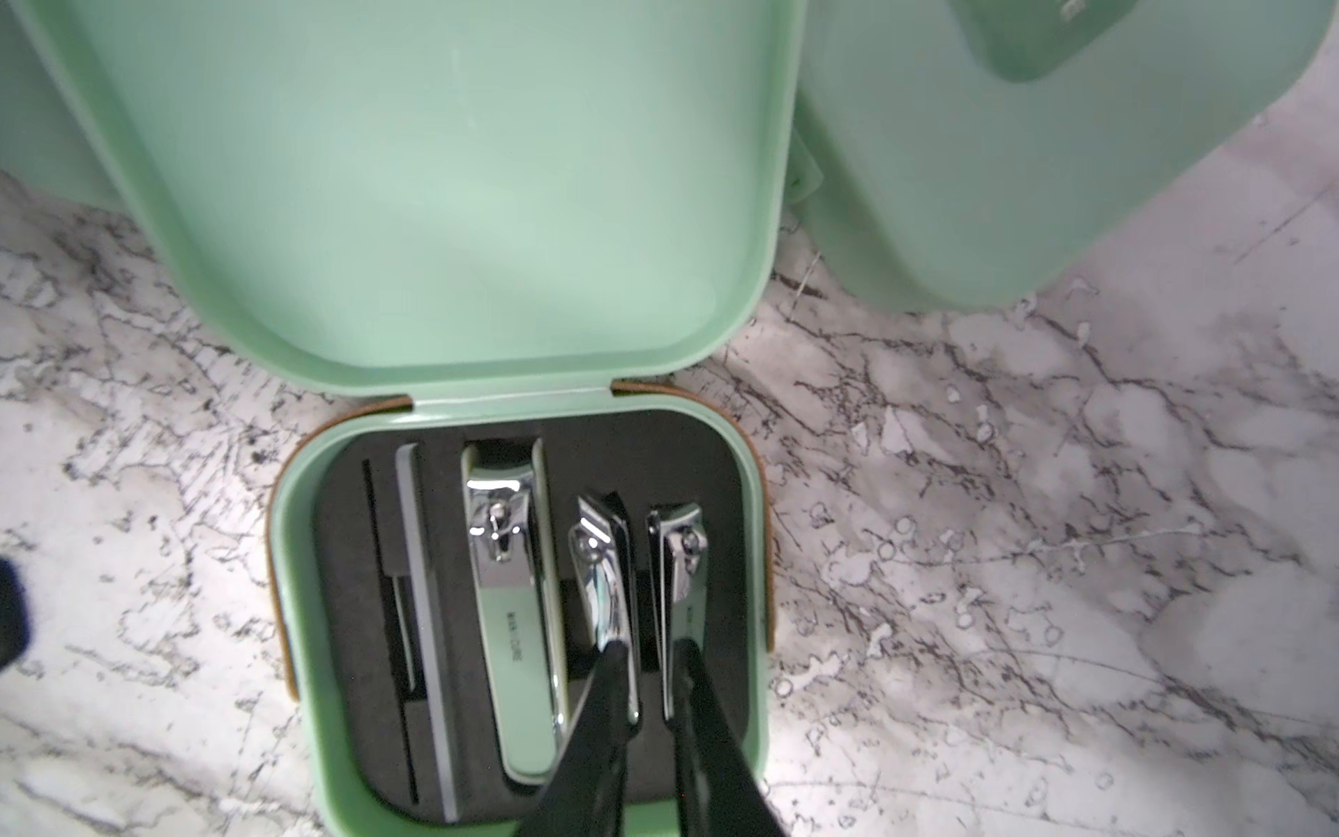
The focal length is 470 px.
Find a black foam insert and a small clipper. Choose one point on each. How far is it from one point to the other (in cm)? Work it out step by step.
Black foam insert: pixel (653, 455), depth: about 11.0 cm
Small clipper: pixel (676, 527), depth: about 11.1 cm
Offset across the image: about 1.7 cm
Depth offset = 11.1 - 11.0 = 0.1 cm
Distance = sqrt(offset across the image^2 + depth offset^2) = sqrt(1.7^2 + 0.1^2) = 1.7 cm
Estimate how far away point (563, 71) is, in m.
0.070
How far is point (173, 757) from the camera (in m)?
0.124
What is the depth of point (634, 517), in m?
0.112
